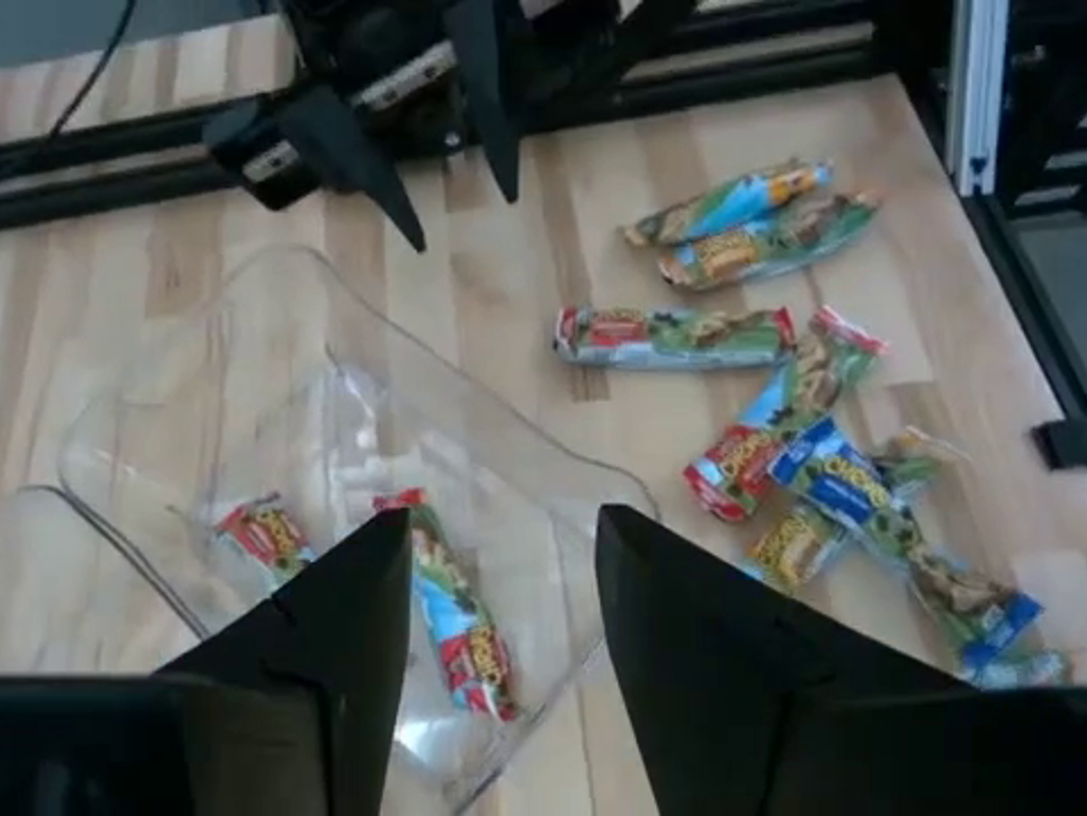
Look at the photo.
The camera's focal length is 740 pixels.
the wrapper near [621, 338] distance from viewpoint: 16.7 inches
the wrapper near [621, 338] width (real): 1.4 inches
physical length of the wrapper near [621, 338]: 5.2 inches
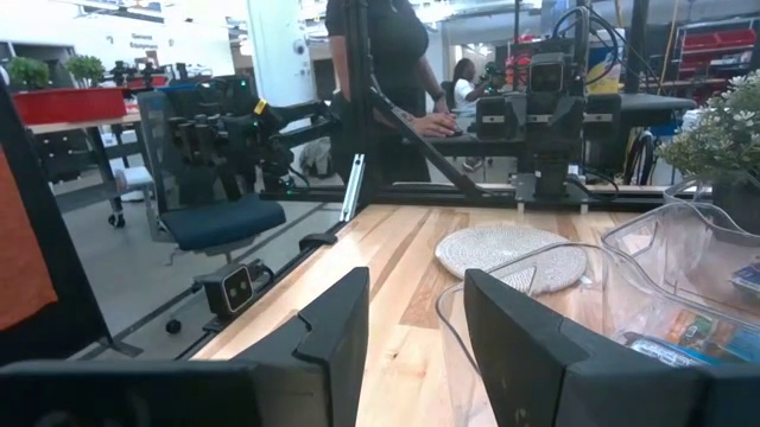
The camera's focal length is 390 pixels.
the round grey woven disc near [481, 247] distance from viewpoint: 22.2 inches
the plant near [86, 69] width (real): 7.5 inches
